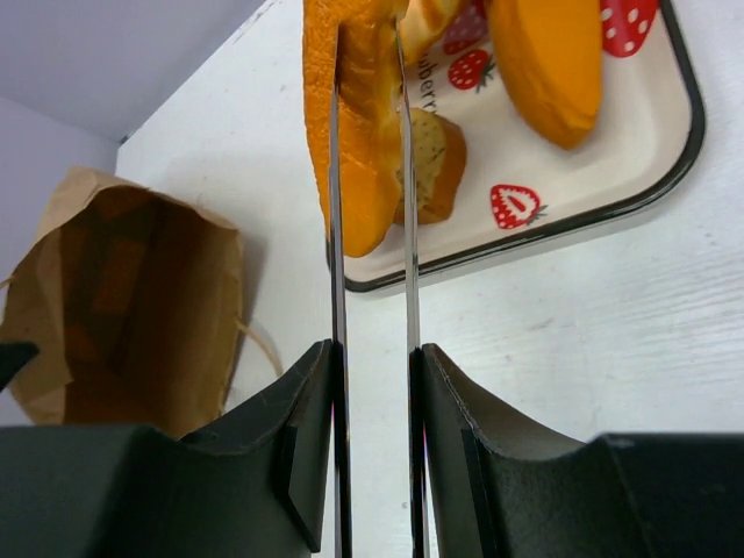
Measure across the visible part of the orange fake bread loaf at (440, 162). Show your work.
True size ≈ 7.2 cm
Endpoints: (437, 115), (444, 218)
Size in pixels = √((444 - 437)² + (218 - 115)²) = 103 px
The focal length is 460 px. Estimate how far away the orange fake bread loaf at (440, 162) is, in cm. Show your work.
Depth = focal length × true size / size in pixels = 460 × 7.2 / 103 = 32.2 cm
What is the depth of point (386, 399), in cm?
33.1
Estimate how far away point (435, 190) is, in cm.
31.1
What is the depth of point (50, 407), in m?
0.388
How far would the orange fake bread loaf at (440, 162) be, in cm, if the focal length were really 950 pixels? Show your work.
Depth = focal length × true size / size in pixels = 950 × 7.2 / 103 = 66.4 cm
